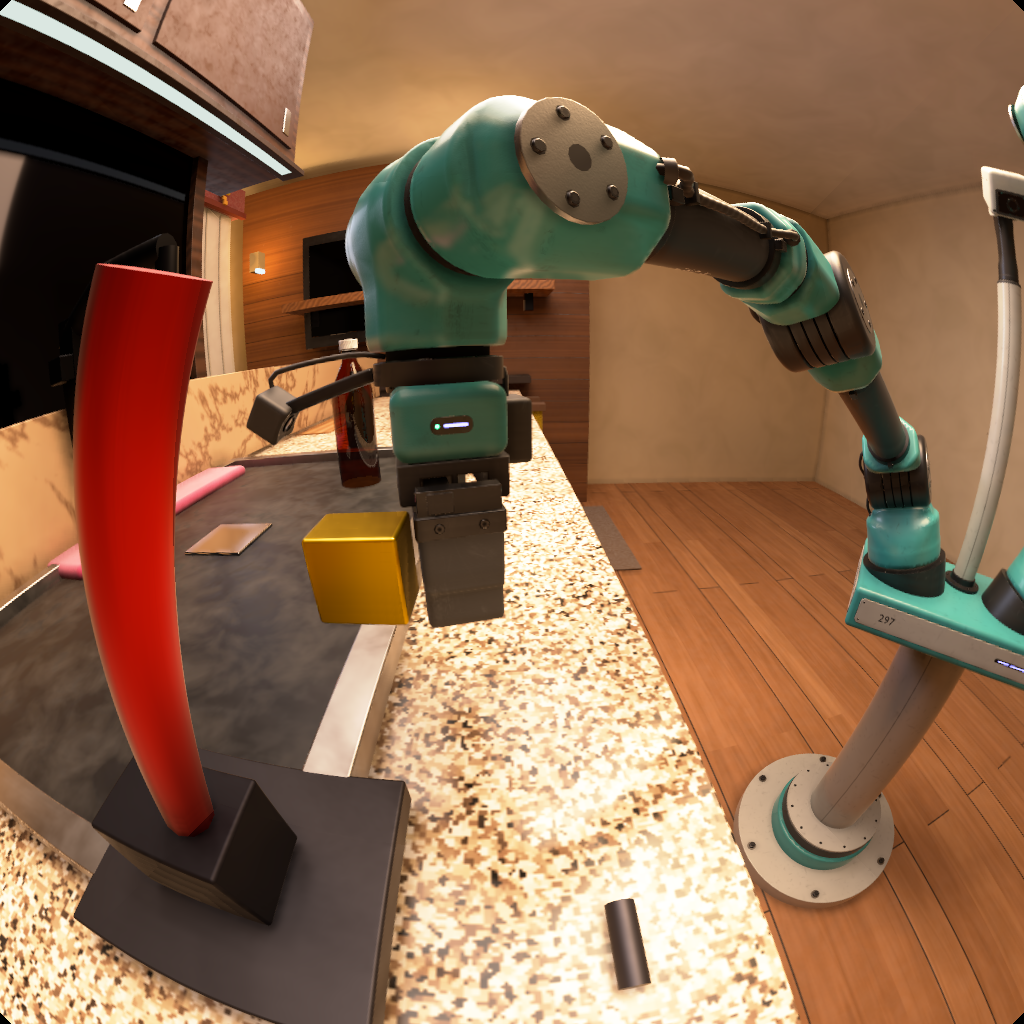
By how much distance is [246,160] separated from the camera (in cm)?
79.3

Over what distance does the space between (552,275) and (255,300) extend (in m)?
3.581

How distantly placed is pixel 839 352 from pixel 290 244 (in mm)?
3539

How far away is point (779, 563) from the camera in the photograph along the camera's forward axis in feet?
7.529

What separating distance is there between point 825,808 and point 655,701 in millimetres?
1026

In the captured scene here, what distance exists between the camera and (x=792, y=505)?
3212 millimetres

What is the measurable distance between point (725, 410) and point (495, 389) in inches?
159.13

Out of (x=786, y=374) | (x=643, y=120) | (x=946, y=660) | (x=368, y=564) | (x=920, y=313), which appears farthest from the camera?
(x=786, y=374)

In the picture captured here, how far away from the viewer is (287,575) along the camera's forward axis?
42.7cm

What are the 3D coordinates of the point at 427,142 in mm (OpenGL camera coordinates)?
(-37, 163, -139)

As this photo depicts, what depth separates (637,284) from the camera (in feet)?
10.453

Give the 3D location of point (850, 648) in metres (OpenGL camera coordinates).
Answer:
(1.561, -0.629, -1.493)

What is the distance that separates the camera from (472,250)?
137 millimetres

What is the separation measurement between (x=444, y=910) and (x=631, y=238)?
0.303 m

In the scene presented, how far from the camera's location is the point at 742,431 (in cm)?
366.8

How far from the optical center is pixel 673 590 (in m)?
2.109

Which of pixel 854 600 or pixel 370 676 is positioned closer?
pixel 370 676

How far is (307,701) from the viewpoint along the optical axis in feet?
0.850

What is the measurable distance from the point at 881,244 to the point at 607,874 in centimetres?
458.9

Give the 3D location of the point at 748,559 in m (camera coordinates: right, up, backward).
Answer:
(1.453, -0.292, -2.371)

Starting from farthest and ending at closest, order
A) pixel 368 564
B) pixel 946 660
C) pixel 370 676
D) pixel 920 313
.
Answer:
pixel 920 313 → pixel 946 660 → pixel 370 676 → pixel 368 564

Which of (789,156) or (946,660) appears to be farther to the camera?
(789,156)

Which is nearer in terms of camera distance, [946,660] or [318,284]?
[946,660]
